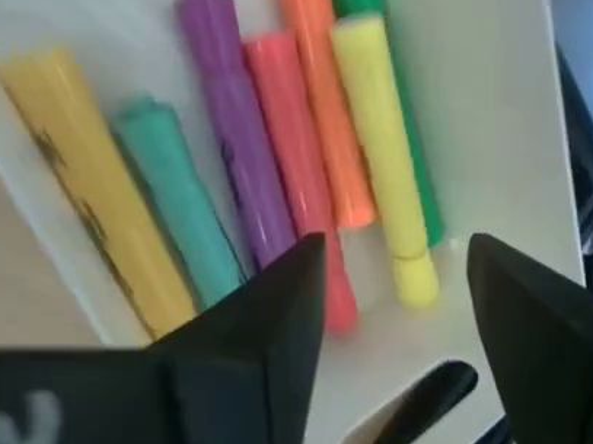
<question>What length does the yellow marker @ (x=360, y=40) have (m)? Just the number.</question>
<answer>0.115</answer>
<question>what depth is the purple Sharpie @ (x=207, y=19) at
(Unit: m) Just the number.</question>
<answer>0.148</answer>
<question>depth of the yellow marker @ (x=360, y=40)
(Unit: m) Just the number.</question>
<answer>0.161</answer>
